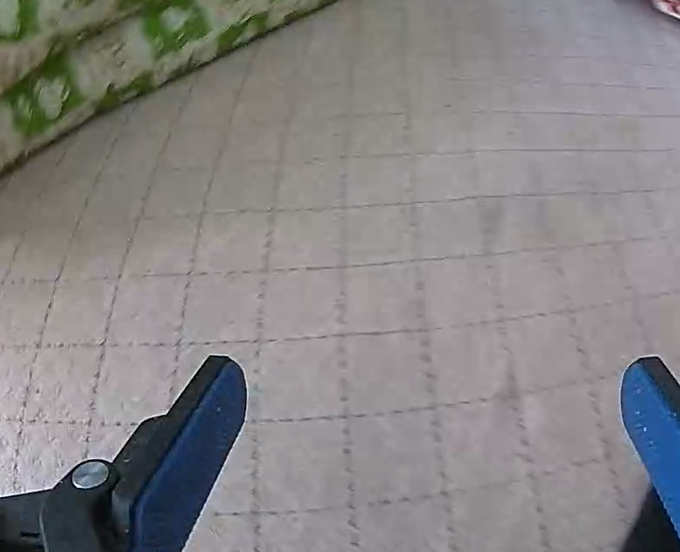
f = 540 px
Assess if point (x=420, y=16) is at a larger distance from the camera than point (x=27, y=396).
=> yep
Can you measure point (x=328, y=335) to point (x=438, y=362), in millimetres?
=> 47 mm
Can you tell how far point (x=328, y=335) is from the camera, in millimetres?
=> 224 mm
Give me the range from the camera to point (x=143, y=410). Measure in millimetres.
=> 202 mm
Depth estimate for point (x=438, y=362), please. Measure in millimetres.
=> 217 mm
